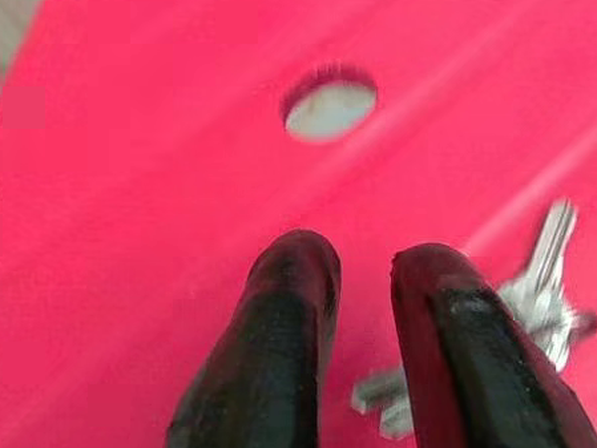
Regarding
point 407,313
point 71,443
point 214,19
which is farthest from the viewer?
point 214,19

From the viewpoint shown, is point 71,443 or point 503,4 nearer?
point 71,443

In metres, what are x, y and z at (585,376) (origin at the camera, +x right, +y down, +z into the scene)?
(0.067, 0.036, 0.119)

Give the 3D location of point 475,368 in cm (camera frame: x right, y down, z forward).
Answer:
(2.0, 1.6, 5.9)

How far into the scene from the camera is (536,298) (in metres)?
0.130

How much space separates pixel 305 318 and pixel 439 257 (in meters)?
0.030

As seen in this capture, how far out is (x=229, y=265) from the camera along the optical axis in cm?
16.0

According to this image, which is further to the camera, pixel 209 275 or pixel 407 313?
pixel 209 275

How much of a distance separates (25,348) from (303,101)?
0.118 m

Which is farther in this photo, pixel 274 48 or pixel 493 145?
pixel 274 48

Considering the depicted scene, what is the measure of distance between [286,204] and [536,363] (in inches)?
4.47

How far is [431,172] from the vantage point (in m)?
0.157

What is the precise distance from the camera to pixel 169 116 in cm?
19.5

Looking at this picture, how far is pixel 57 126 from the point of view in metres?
0.206

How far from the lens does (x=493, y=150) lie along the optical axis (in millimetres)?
155

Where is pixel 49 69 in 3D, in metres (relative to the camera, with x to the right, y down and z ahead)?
(-0.100, -0.062, 0.223)

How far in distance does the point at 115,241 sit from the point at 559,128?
14.1 cm

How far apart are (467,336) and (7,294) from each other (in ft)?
0.519

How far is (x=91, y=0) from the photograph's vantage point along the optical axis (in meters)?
0.239

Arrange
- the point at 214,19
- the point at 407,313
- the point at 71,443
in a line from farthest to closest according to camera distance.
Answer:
the point at 214,19 → the point at 71,443 → the point at 407,313

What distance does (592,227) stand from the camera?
0.136m

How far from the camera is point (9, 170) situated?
20.1 centimetres

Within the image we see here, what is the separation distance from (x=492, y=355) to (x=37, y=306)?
15.0cm
